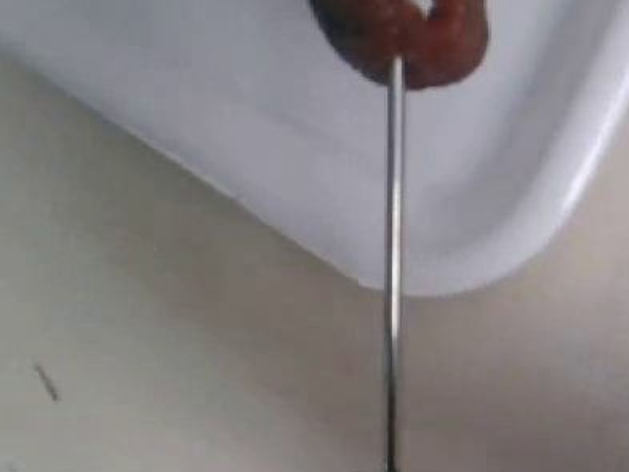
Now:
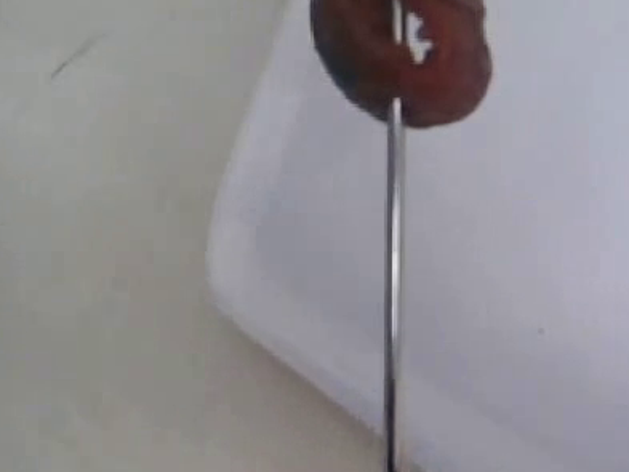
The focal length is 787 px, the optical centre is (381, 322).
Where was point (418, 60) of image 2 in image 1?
moved
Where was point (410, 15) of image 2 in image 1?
moved
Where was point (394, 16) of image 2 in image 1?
moved
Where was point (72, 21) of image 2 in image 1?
out of view
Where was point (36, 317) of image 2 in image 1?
out of view
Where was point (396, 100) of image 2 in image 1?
moved
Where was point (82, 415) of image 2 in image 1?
out of view
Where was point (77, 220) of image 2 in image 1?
out of view
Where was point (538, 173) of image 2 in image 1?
out of view
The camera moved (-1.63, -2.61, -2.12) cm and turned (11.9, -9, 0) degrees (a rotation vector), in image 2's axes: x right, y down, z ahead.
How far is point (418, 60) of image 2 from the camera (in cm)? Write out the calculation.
Match in image 1: it moved, so can't triangulate
Depth ≈ 10.2 cm
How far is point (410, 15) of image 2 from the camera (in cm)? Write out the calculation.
Match in image 1: it moved, so can't triangulate
Depth ≈ 10.0 cm
